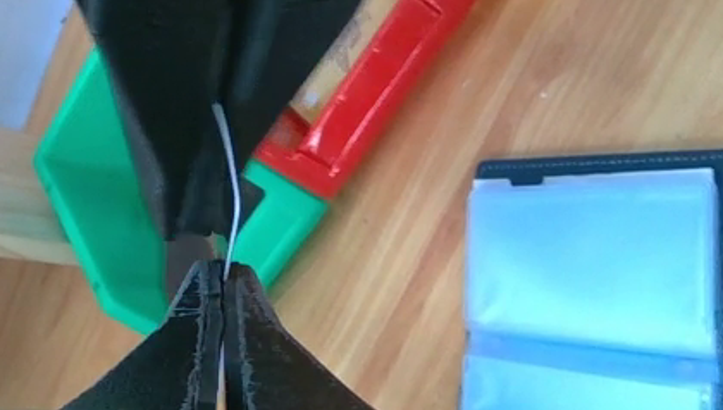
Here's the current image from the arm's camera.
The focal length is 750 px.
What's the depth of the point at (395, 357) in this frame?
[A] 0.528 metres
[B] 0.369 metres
B
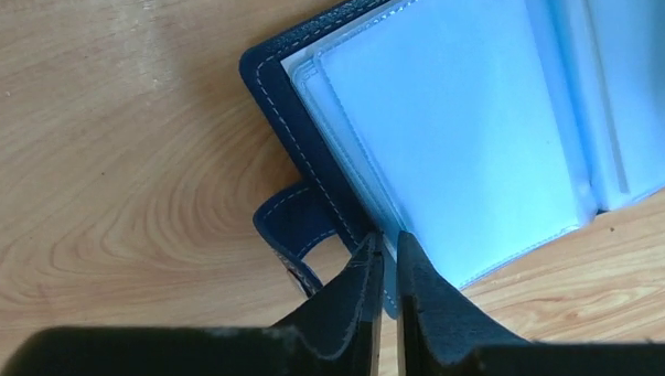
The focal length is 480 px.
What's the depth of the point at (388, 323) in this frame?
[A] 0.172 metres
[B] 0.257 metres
A
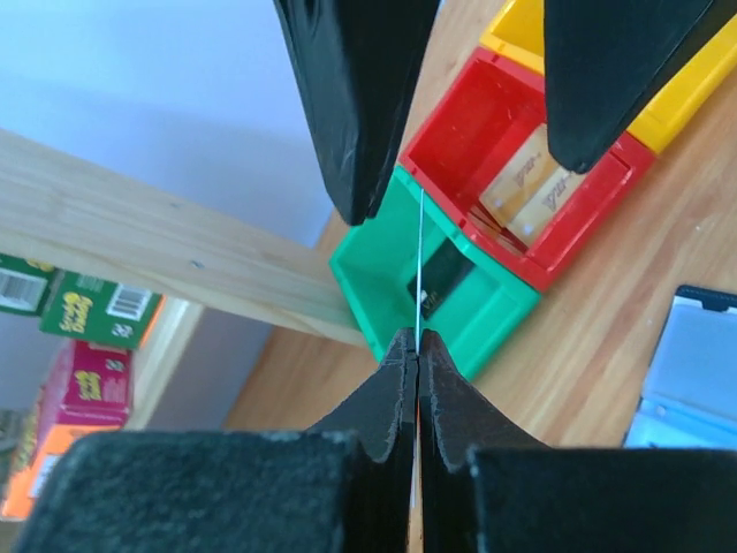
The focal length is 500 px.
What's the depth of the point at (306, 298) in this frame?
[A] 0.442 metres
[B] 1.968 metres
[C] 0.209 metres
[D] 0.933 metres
A
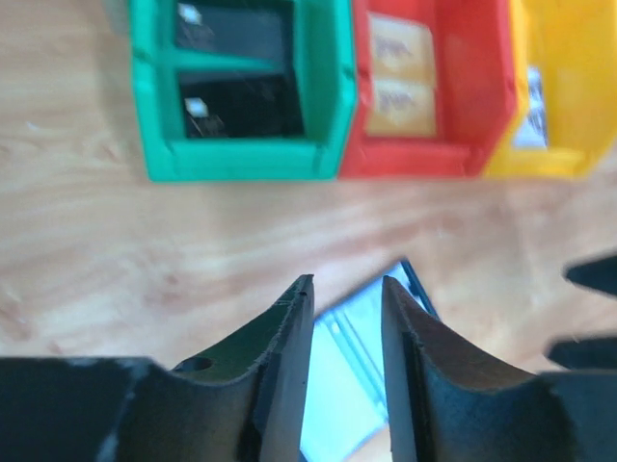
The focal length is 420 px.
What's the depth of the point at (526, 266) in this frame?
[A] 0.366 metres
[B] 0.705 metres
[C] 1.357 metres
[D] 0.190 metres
A
